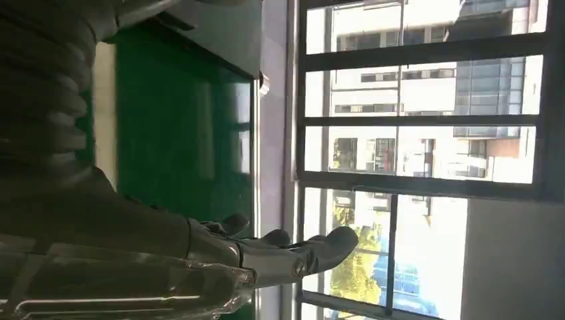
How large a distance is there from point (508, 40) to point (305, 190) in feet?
6.677

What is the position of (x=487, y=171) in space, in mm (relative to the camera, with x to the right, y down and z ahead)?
(1604, 75, 2240)

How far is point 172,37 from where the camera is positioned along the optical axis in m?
0.499

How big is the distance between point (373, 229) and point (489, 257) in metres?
0.875

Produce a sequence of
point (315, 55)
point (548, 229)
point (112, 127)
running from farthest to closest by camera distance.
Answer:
1. point (315, 55)
2. point (548, 229)
3. point (112, 127)

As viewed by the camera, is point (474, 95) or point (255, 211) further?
point (474, 95)

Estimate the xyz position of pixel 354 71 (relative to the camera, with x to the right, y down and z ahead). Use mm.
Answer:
(666, -851, 2689)

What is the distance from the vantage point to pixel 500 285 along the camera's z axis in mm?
2010

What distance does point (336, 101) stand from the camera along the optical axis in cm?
276.3

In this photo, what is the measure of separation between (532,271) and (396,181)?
1.077m

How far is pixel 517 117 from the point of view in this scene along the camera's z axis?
2158 millimetres

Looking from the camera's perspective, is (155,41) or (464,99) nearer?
(155,41)

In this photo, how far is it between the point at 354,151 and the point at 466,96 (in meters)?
1.002

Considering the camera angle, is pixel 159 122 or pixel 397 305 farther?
pixel 397 305

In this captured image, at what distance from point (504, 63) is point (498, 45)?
0.147 metres

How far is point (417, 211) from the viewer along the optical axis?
2458mm

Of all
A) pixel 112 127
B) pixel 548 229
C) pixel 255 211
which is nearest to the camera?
pixel 112 127

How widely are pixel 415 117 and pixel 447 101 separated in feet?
0.886

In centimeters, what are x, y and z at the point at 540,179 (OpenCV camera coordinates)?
(179.3, 11.8, 198.4)

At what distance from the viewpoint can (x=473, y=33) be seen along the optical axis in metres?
2.295

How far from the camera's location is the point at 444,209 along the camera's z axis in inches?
93.40

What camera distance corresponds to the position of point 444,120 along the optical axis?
7.805 ft

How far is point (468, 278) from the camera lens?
210.8 cm
